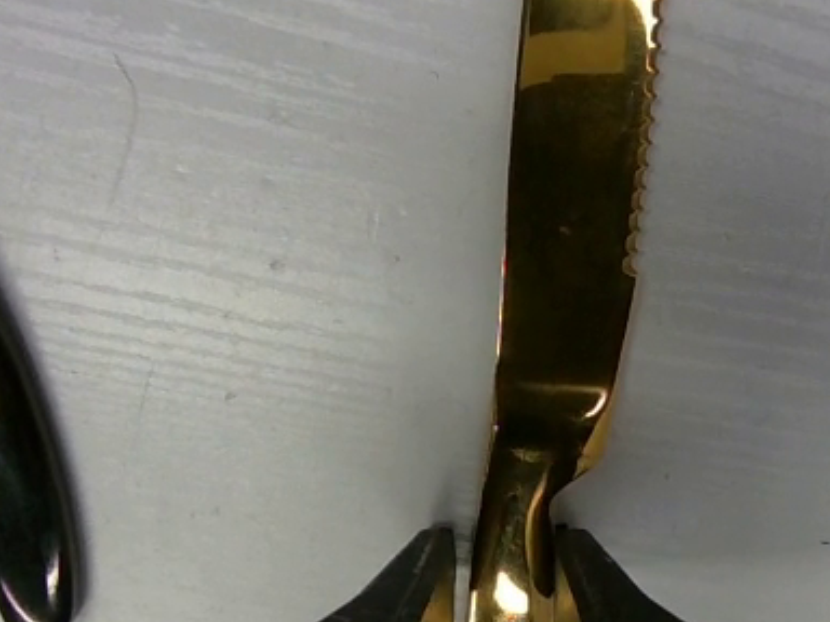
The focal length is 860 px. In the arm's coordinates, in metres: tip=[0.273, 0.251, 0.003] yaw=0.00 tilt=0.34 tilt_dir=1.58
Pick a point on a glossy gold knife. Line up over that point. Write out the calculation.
Glossy gold knife: at (586, 57)
Going straight down, the gripper lands at: (500, 545)
Offset right in the image ≈ 0.013 m
Offset up in the image ≈ 0.079 m
Image right, in the arm's axes = (cos(yaw), sin(yaw)) = (cos(0.00), sin(0.00)) = (1.000, 0.000)
Image up, in the arm's axes = (-sin(yaw), cos(yaw)) = (0.000, 1.000)
Move = offset right * image right + offset up * image up = 0.013 * (1.000, 0.000) + 0.079 * (0.000, 1.000) = (0.013, 0.079) m
Goal = tip + move = (0.273, 0.251) + (0.013, 0.079) = (0.286, 0.330) m
Length of the move = sqrt(0.013^2 + 0.079^2) = 0.080 m
Lined up before the move (within 0.02 m)? 0.080 >= 0.02, so no
